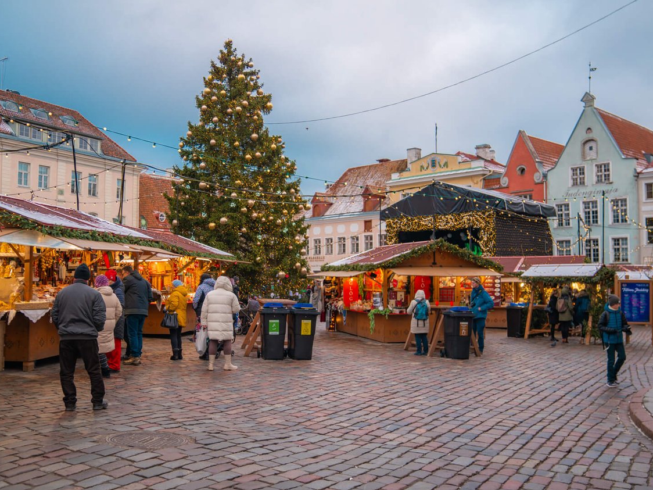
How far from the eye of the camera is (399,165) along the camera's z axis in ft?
174

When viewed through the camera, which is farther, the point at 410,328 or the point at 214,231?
the point at 214,231

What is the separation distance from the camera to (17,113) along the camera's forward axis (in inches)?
1480

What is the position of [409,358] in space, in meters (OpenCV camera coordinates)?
(1.87, 2.54, 13.67)

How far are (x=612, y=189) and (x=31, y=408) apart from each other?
40.5 metres

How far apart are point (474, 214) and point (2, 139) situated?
27338 mm

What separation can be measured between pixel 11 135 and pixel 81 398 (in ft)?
108

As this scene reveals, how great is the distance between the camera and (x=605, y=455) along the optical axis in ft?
19.7

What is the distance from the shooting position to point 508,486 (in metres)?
4.96

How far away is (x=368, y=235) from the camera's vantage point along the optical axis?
48006mm

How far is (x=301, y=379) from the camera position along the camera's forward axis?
10.2 metres

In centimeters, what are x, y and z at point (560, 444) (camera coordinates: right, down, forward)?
(243, 208, 634)

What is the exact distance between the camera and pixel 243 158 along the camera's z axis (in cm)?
2145

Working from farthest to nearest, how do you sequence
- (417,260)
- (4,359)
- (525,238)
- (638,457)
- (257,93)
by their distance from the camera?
(525,238) > (257,93) > (417,260) > (4,359) > (638,457)

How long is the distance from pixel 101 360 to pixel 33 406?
2190mm

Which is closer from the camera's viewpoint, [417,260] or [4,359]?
[4,359]

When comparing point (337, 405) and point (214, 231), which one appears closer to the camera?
point (337, 405)

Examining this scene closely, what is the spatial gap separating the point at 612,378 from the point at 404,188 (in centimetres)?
3824

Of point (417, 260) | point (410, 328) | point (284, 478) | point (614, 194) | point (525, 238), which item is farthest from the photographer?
point (614, 194)

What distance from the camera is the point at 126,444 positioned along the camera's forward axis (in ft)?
19.1

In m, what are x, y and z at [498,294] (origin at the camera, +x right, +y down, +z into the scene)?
(6.84, 1.99, 24.29)

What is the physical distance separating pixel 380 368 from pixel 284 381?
2.57 m

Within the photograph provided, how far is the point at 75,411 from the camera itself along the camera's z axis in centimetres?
723
